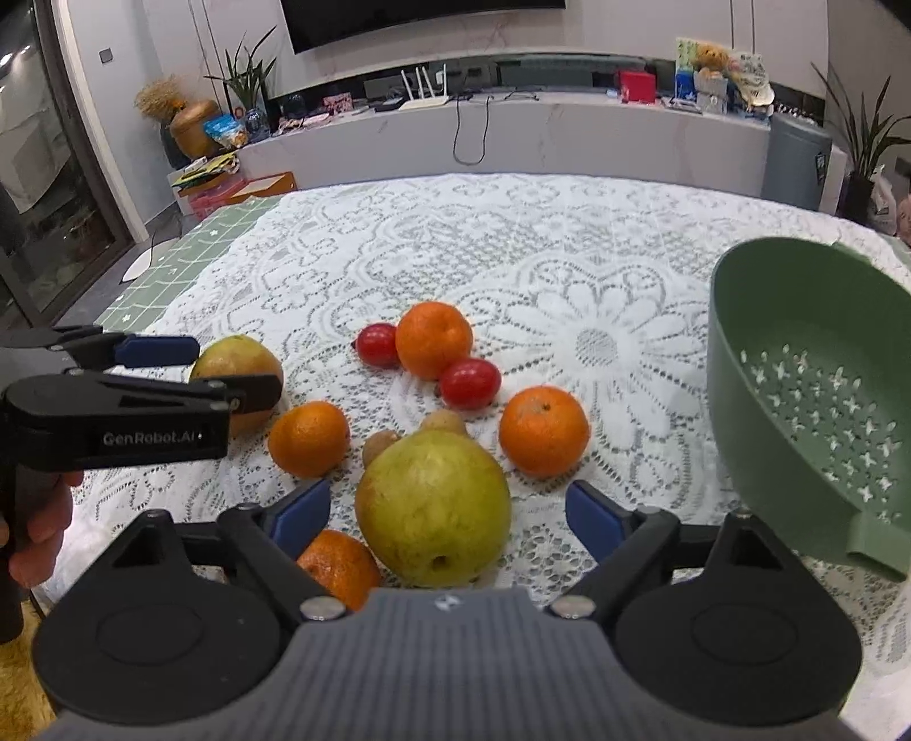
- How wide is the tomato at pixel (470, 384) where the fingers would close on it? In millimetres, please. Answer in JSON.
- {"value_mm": 34}
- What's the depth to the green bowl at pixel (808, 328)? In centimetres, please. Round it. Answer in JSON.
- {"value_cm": 21}
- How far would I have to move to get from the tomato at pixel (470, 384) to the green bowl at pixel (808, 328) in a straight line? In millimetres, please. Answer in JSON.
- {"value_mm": 236}
